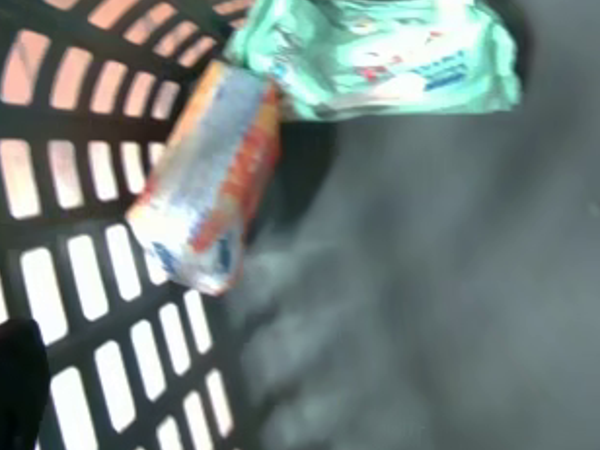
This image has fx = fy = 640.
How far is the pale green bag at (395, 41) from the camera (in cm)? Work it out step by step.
Physical size ~ 11.0 cm
Opposite edges: (226, 51), (508, 36)
Apparent size = sqrt((508 - 226)**2 + (51 - 36)**2) = 282 px
Distance from the camera = focal length * physical size / apparent size = 640 * 11.0 / 282 = 25.0 cm
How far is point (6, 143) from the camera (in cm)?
17.3
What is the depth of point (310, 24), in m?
0.24
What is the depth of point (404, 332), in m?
0.29
